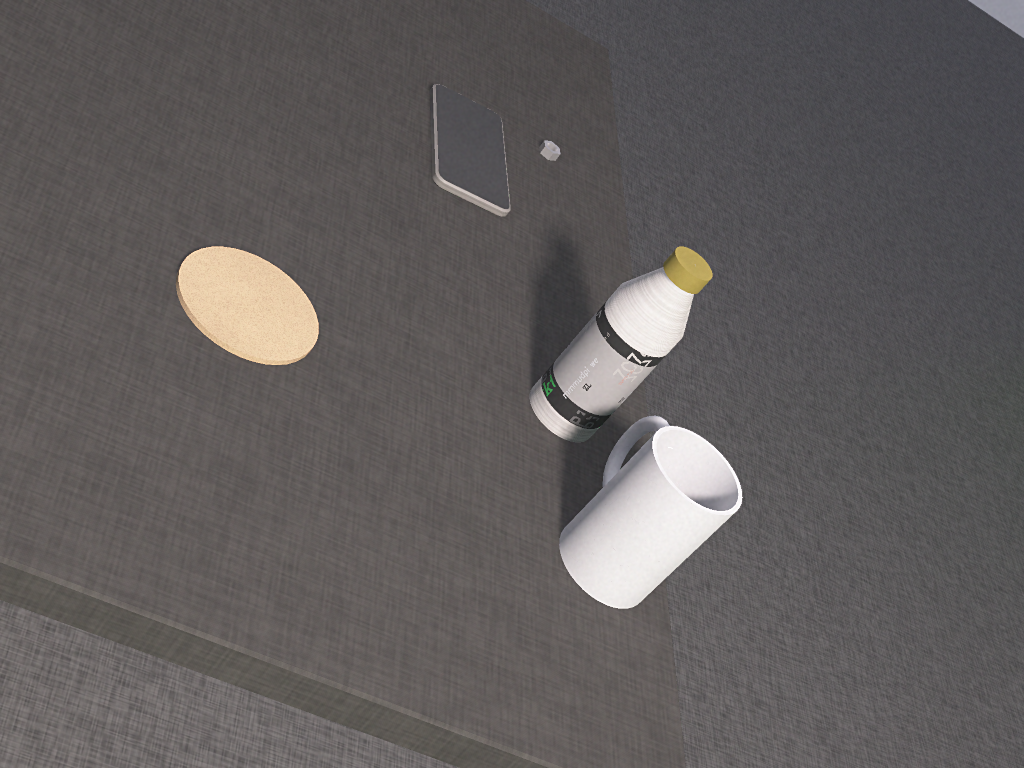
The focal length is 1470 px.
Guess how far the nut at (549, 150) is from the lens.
Estimated at 1.271m.
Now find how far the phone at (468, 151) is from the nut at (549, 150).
Roughly 0.108m.
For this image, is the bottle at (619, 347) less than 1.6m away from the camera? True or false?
True
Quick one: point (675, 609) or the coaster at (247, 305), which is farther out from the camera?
It's point (675, 609).
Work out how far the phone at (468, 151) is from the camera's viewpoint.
Around 1.188m.
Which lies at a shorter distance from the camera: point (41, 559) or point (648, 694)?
Point (41, 559), it seems.
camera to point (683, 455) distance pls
0.921m.
